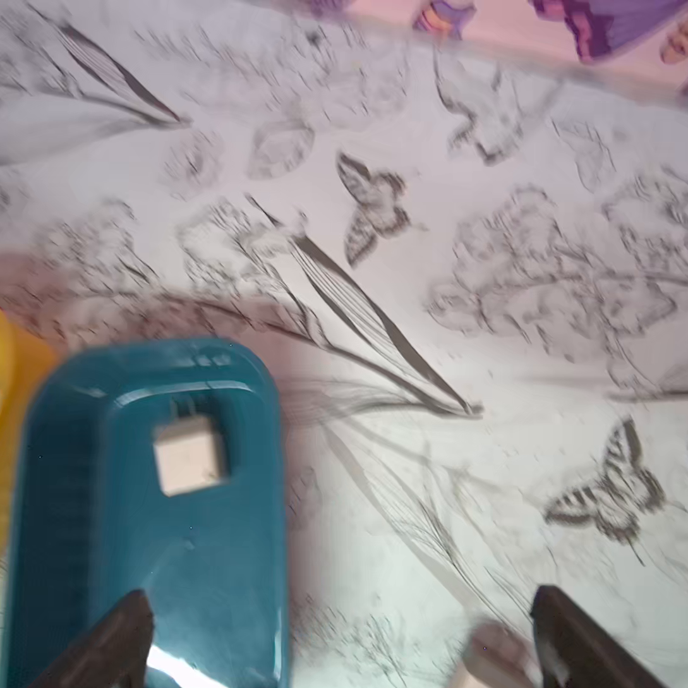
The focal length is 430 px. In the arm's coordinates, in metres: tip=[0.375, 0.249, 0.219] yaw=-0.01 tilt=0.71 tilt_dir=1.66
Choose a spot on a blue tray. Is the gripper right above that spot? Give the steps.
Blue tray: pixel (108, 538)
Going straight down, the gripper lands at: (369, 529)
Gap right in the picture ≈ -0.191 m
Gap up in the picture ≈ -0.008 m
Picture right, in the arm's axes = (cos(yaw), sin(yaw)) = (cos(-0.01), sin(-0.01)) = (1.000, -0.010)
Picture up, in the arm's axes = (-sin(yaw), cos(yaw)) = (0.010, 1.000)
Move = gap right × picture right + gap up × picture up = -0.191 × (1.000, -0.010) + (-0.008) × (0.010, 1.000) = (-0.191, -0.006) m
Goal = tip + move = (0.375, 0.249) + (-0.191, -0.006) = (0.184, 0.243) m
Distance to move = √((-0.191)² + (-0.006)²) = 0.191 m
Lined up (within 0.02 m)? 0.191 ≥ 0.02, so no
